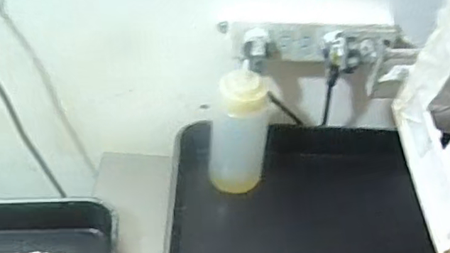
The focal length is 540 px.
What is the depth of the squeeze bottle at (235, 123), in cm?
65.9
